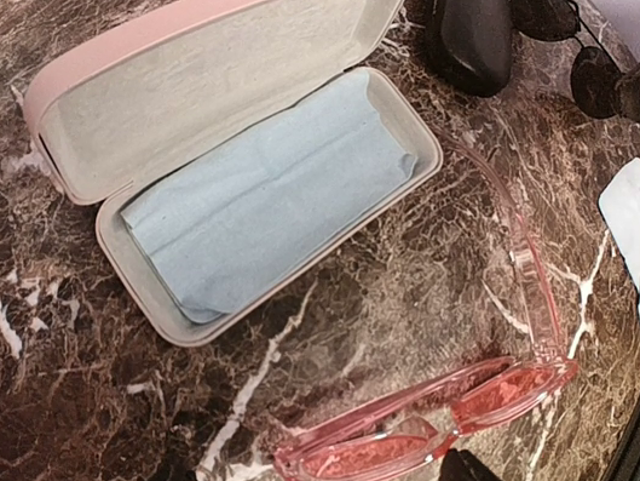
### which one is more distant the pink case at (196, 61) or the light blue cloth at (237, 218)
The light blue cloth.

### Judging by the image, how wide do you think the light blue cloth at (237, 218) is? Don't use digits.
Fifty-nine millimetres.

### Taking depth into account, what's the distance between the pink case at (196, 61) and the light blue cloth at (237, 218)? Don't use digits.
Sixty-seven millimetres.

